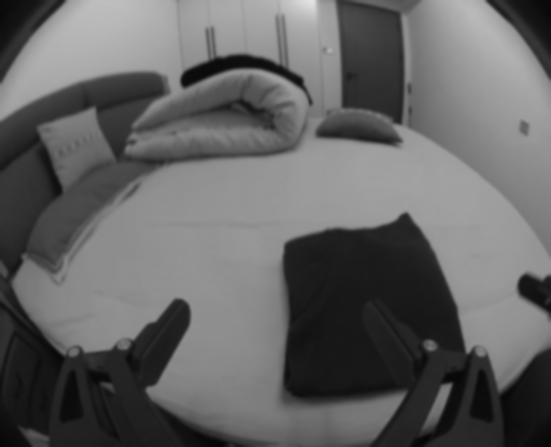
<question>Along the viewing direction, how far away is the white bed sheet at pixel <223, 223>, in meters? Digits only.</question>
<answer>0.443</answer>
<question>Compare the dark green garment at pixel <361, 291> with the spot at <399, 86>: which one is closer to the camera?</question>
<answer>dark green garment at pixel <361, 291></answer>
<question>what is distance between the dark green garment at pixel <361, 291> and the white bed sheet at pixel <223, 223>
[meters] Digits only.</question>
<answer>0.313</answer>
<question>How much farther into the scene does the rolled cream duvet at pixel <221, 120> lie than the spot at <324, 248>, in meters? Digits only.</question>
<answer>0.456</answer>
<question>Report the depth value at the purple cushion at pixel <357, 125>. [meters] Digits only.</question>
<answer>0.825</answer>
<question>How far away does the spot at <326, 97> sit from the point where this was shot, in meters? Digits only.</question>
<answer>2.031</answer>
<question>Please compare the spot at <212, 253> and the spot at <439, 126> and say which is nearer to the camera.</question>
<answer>spot at <212, 253></answer>
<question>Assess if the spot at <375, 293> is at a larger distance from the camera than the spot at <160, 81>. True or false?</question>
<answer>false</answer>
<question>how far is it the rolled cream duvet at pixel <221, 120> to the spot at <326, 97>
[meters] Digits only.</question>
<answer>1.898</answer>
